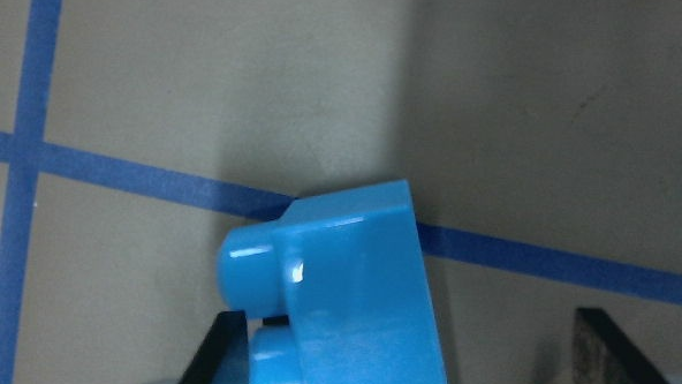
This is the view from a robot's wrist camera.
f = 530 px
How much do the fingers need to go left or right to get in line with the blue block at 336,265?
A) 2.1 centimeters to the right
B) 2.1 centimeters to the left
B)
